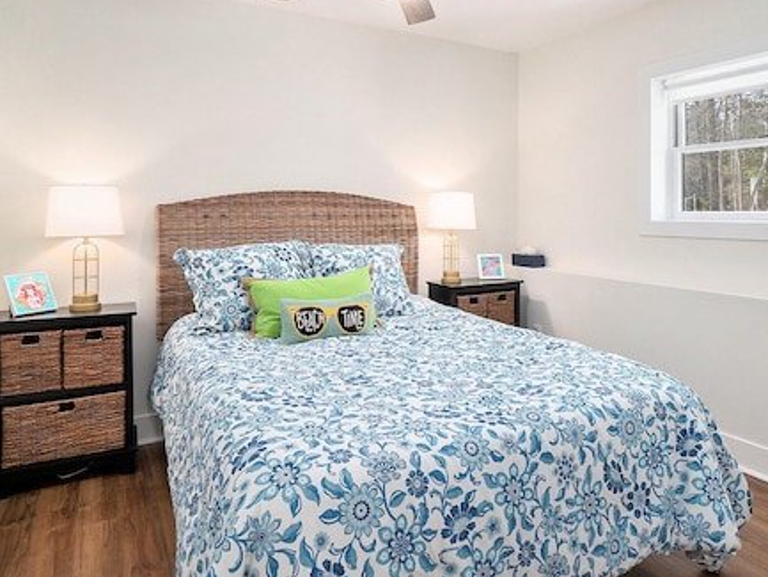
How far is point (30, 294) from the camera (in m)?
2.674
